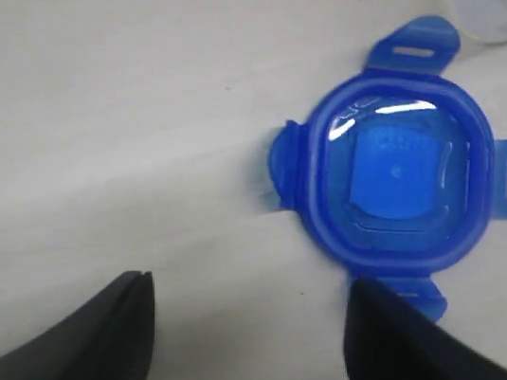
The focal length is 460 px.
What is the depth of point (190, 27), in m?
0.186
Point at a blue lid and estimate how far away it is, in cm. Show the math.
Location: (393, 174)
Edge pixels: (329, 253), (479, 107)
Size in pixels = sqrt((479 - 329)^2 + (253 - 107)^2) = 209 px
Actual size: about 9.2 cm
Depth = focal length * actual size / size in pixels = 460 * 9.2 / 209 = 20.2 cm
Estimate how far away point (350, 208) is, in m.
0.193
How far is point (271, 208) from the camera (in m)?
0.188
